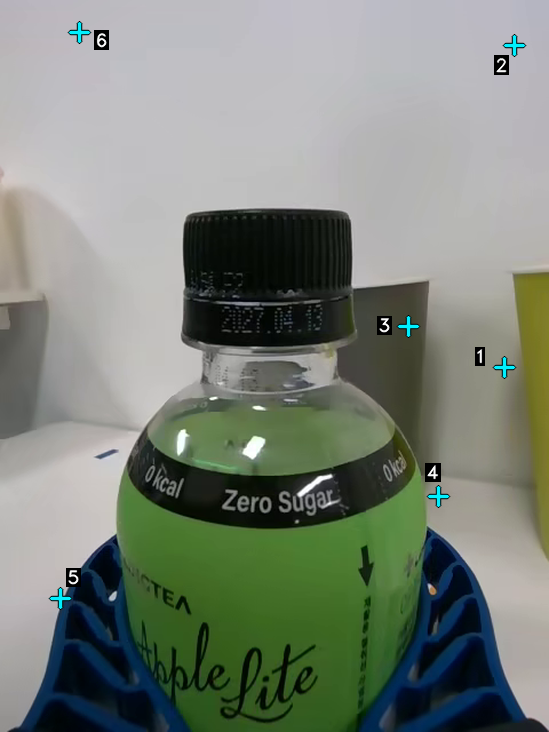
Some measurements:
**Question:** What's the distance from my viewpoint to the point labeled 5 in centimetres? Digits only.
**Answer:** 36

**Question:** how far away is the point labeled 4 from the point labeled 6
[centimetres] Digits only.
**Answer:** 81

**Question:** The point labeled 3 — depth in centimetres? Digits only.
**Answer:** 37

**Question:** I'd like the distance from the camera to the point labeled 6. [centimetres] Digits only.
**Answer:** 66

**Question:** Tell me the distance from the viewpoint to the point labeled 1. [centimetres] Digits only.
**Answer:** 46

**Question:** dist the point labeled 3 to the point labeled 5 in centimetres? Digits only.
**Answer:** 36

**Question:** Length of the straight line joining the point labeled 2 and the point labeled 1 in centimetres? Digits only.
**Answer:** 30

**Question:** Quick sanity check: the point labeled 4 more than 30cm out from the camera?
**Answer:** yes

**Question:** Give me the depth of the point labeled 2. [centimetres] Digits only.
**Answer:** 40

